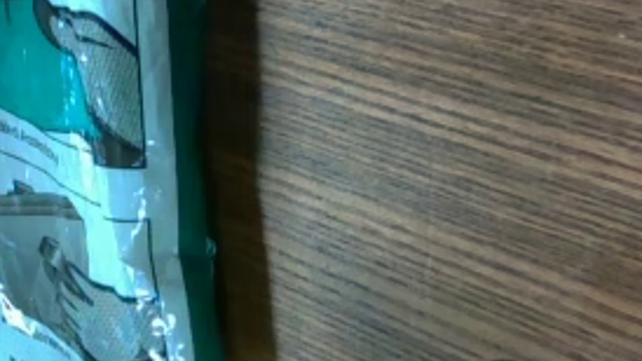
> I need to know: is the surface at x=127, y=291 nearer the camera than the surface at x=495, y=87 is?
no
> Please tell me the depth of the surface at x=15, y=64 as seen from the camera.
roughly 11.8 cm
> distance camera the surface at x=547, y=345
roughly 11.7 cm
> At what distance from the camera does the surface at x=24, y=10 appear?
roughly 11.2 cm
